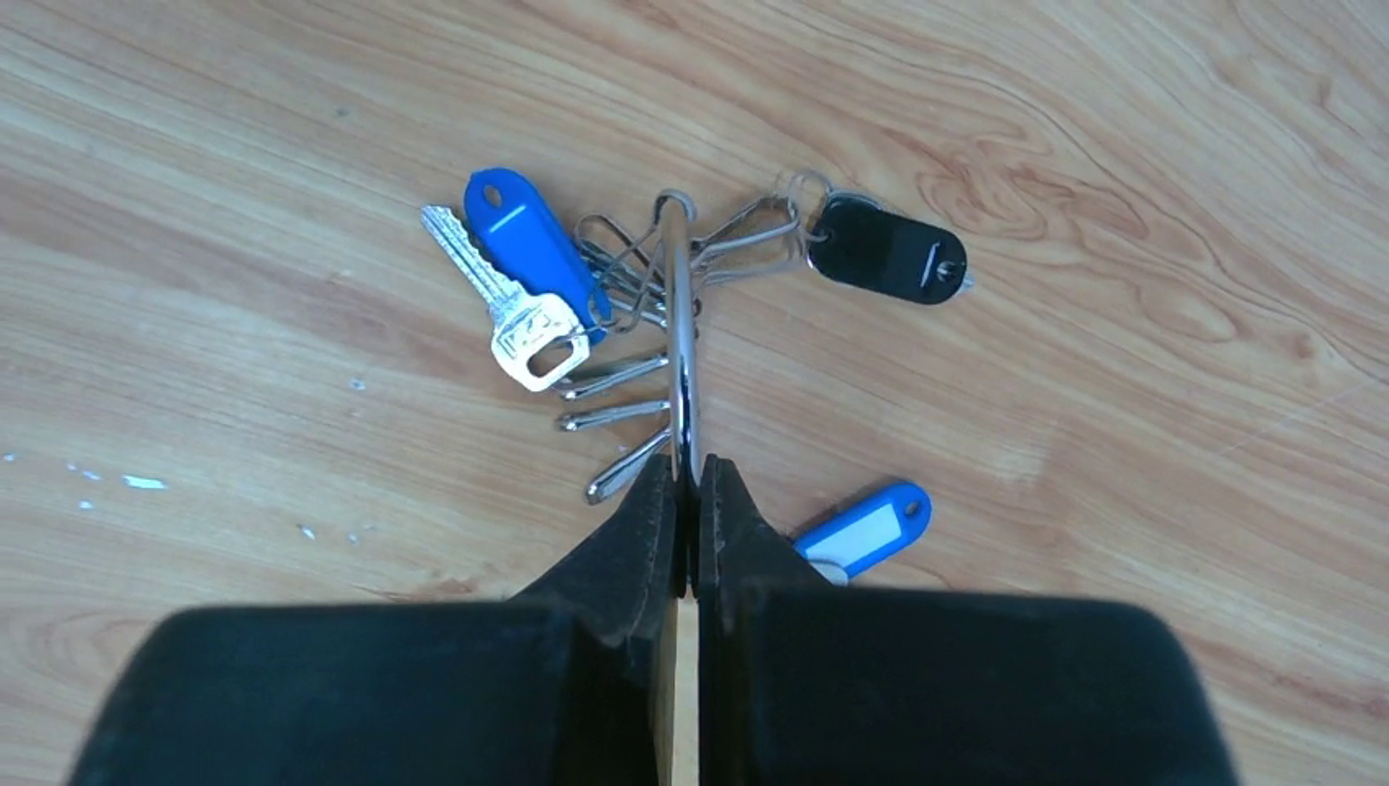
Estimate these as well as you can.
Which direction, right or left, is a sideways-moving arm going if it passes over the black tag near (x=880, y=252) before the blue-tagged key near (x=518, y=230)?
Left.
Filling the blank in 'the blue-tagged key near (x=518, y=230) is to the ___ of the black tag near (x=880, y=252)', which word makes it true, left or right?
Left.
